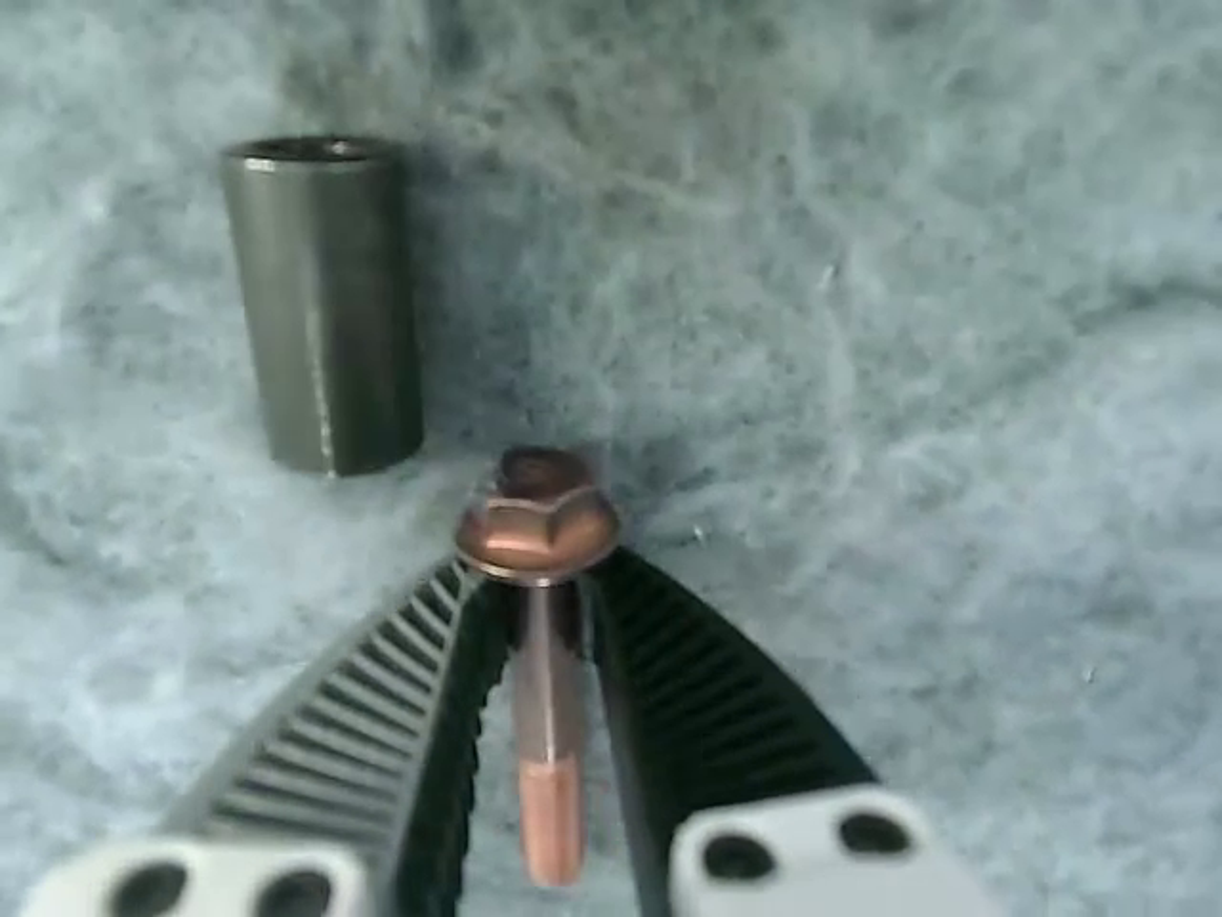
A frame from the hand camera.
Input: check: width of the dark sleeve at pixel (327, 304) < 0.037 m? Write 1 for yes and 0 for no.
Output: 1
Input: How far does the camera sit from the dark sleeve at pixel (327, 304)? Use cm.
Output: roughly 8.5 cm
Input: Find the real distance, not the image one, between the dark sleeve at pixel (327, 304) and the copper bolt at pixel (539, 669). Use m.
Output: roughly 0.056 m
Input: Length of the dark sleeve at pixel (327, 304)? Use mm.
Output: roughly 34 mm
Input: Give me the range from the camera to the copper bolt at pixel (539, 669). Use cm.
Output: roughly 11.6 cm
